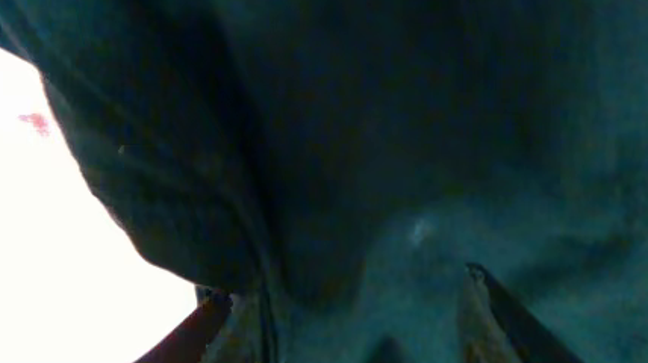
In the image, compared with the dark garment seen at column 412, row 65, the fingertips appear lower.
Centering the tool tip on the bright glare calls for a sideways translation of 8.5 cm to the left.
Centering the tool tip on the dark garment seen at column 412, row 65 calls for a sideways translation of 1.3 cm to the right.
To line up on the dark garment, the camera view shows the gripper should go up.
